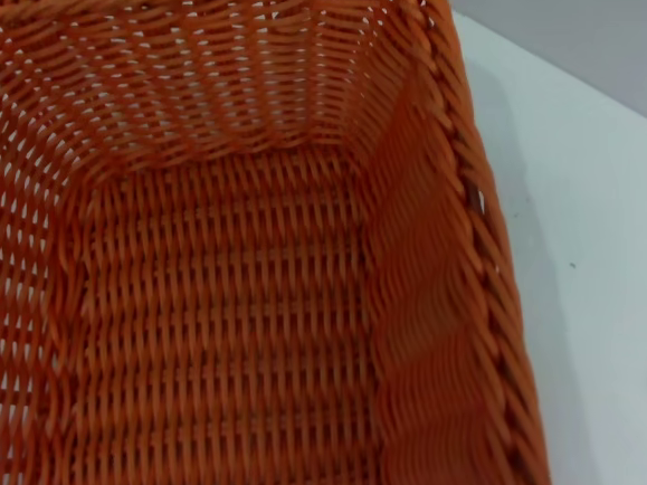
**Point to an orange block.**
I don't see the orange block anywhere in the frame.

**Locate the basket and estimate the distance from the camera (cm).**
222,311, 29 cm

